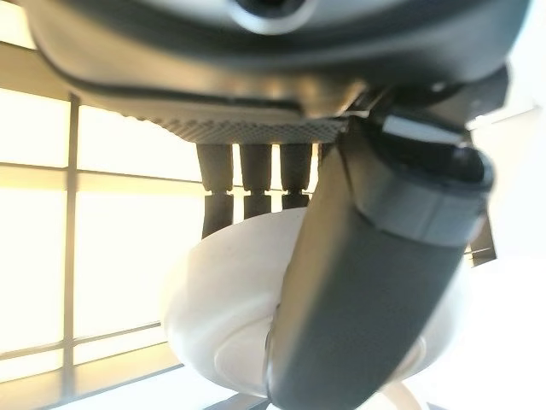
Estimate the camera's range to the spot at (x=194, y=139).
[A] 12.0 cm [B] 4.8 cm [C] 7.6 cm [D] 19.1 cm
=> C
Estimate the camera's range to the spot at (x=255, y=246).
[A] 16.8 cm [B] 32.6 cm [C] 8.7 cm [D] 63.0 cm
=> C
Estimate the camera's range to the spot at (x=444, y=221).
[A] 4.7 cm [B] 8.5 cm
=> A
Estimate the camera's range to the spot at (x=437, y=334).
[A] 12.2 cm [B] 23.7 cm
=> A
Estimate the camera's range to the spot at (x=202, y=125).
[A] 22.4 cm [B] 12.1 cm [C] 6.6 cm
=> C
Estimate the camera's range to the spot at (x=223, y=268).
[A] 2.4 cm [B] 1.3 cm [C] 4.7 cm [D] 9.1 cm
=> D
